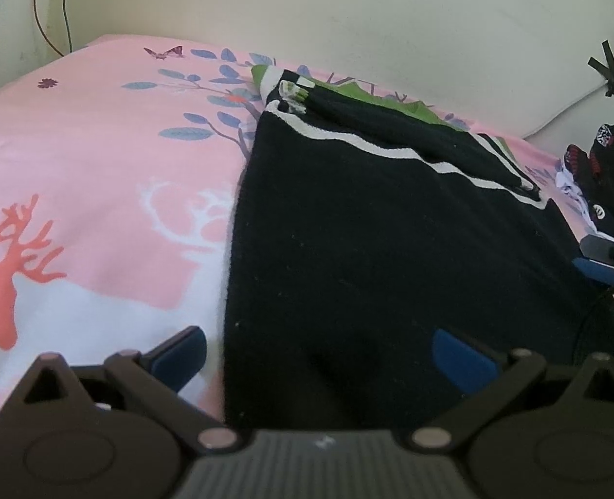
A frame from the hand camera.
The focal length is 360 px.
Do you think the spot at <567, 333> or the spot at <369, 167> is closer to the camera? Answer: spot at <567, 333>
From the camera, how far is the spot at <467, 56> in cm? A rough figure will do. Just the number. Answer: 50
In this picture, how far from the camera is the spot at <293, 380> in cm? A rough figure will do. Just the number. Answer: 15
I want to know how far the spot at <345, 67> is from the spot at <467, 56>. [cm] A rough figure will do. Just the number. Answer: 21
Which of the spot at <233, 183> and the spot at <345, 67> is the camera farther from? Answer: spot at <345, 67>
